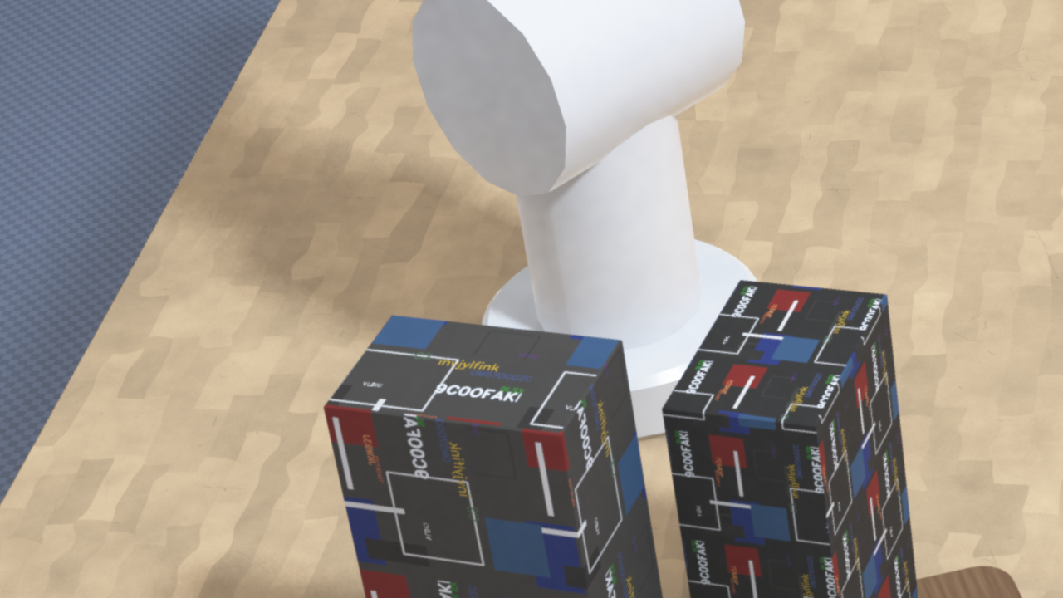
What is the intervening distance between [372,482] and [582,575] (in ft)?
0.30

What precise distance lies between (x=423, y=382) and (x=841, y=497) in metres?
0.17

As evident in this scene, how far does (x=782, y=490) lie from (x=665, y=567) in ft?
0.62

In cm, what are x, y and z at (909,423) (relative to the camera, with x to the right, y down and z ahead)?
(17.8, 5.9, 149.7)

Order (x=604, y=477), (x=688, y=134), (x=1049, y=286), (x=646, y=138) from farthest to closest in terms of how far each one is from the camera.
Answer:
(x=688, y=134) > (x=1049, y=286) > (x=646, y=138) > (x=604, y=477)

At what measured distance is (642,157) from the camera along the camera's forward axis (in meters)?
1.47

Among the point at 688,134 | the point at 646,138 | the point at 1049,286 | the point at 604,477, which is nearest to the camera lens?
the point at 604,477

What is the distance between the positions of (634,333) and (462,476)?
304 millimetres

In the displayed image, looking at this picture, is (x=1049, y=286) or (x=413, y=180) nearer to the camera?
(x=1049, y=286)

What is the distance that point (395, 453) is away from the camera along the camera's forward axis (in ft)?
4.05

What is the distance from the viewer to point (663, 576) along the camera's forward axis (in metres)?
1.43

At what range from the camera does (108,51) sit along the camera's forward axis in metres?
3.46

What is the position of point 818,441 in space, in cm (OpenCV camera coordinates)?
(11.1, 5.5, 123.4)

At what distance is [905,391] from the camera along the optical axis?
1.52 m

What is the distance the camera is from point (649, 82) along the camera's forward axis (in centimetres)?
143.9

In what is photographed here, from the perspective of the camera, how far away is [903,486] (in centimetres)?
134.7

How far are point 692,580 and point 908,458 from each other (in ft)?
0.69

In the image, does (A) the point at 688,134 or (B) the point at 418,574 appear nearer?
(B) the point at 418,574

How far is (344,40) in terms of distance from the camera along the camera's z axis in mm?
1907

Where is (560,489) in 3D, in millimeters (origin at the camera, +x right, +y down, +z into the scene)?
(11, 73, 1211)

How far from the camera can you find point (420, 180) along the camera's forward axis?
1754 millimetres

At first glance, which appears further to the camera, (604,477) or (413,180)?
(413,180)

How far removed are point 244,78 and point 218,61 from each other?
5.003 feet
